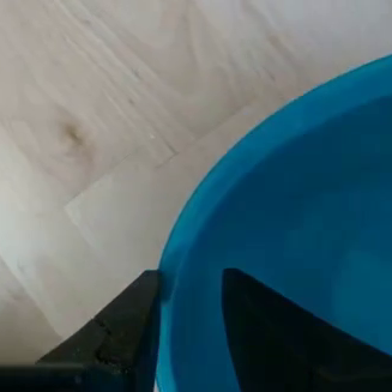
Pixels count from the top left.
**Question:** Report the blue bowl at (365, 216)'s offset above or below the gripper's aim line in the gripper's own frame. Answer in mm.
**Answer:** Up 12 mm.

**Question:** Looking at this frame, should the TCP go left to align with the blue bowl at (365, 216)?
A: Yes
B: No
**Answer:** B

**Question:** If we only count the gripper's forward direction, how far is the blue bowl at (365, 216) from the fingertips?
A: 47 mm
B: 22 mm
C: 5 mm
D: 10 mm
**Answer:** B

